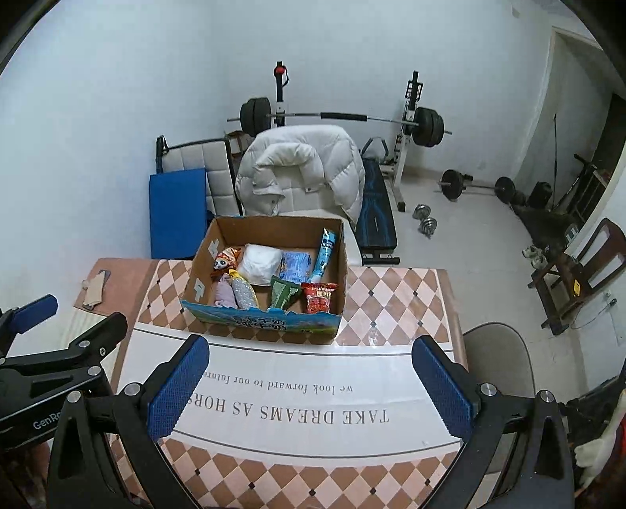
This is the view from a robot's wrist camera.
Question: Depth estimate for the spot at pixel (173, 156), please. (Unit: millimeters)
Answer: 982 mm

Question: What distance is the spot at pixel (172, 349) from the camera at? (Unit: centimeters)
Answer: 47.5 cm

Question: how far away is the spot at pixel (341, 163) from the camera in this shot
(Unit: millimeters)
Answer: 1023 mm

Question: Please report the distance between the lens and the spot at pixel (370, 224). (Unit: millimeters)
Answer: 1554 mm

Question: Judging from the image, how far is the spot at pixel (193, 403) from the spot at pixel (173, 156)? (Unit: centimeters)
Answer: 107.7 cm

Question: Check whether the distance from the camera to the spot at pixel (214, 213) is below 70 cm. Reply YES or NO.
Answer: NO

